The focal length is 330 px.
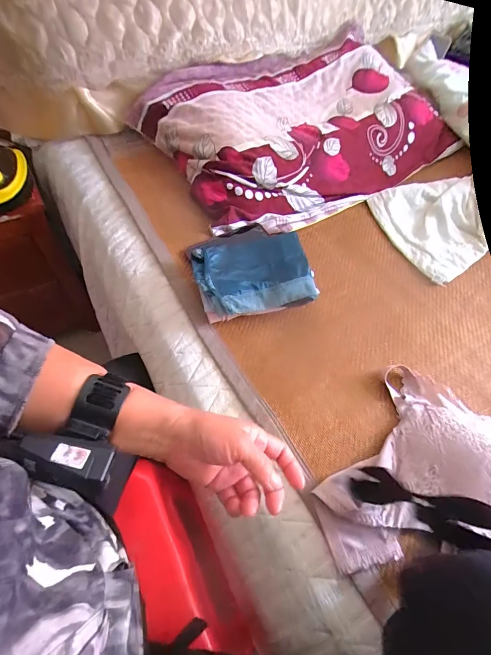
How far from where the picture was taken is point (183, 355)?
505 mm

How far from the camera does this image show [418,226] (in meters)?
0.65

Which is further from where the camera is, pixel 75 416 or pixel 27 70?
pixel 27 70

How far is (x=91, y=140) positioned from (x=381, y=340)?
2.387 ft

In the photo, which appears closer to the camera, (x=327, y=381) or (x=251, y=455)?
(x=251, y=455)

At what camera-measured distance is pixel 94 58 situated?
0.62m

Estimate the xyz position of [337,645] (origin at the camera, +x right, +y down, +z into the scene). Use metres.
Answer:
(0.093, 0.324, 0.339)

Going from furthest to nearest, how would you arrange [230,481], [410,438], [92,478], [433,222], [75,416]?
1. [433,222]
2. [410,438]
3. [230,481]
4. [75,416]
5. [92,478]

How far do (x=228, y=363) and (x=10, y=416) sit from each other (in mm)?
277

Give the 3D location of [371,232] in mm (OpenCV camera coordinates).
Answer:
(245, -185, 651)

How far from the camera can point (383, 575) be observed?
1.138 feet

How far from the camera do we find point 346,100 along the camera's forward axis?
764mm

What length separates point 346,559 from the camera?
0.36 meters

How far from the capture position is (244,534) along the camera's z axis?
407 millimetres

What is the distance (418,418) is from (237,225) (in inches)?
17.31

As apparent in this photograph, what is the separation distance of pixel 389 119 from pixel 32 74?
76.1cm

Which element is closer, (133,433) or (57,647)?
(57,647)

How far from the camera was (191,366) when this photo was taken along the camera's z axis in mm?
496

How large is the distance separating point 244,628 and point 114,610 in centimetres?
30.7

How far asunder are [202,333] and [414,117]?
697 mm

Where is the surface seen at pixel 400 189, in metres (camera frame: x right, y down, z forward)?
(0.323, -0.288, 0.694)

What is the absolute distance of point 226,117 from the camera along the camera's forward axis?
0.67 meters

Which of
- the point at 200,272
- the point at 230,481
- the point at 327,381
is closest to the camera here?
the point at 230,481
